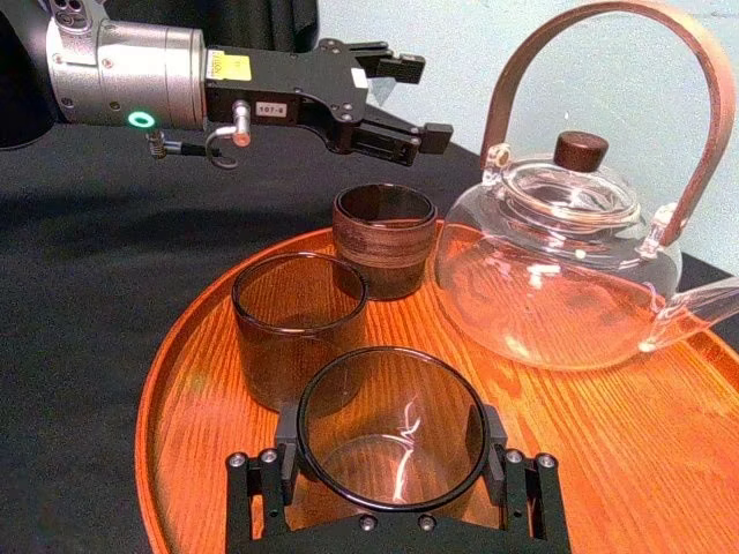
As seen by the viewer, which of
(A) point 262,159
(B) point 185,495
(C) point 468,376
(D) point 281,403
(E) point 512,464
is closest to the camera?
(E) point 512,464

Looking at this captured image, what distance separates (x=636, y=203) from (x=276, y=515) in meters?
0.238

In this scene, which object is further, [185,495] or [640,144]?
[640,144]

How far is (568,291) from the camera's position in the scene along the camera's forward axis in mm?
243

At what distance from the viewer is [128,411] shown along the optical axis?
238 millimetres

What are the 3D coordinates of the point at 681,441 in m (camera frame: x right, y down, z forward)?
(0.161, 0.082, 0.234)

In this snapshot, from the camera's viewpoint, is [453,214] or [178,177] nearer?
[453,214]

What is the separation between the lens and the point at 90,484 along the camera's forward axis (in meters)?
0.204

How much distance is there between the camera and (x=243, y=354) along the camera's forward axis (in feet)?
0.761

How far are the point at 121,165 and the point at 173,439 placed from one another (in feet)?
1.331

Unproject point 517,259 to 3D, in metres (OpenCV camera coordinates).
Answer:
(0.081, -0.014, 0.252)

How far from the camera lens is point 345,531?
0.120 metres

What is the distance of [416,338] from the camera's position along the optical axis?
0.289 metres

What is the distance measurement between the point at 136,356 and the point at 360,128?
0.634ft

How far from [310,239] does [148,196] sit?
196mm

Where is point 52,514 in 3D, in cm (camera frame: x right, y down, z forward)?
(-13.6, 9.8, 19.2)

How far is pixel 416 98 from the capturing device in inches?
27.47

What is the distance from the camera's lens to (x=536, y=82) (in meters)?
0.511

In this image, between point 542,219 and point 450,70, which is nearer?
point 542,219

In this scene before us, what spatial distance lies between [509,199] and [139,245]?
296mm

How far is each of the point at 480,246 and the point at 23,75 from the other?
0.273 metres

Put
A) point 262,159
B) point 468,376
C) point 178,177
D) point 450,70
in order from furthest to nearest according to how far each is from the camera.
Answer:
point 450,70
point 262,159
point 178,177
point 468,376

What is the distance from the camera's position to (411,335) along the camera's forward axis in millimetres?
292
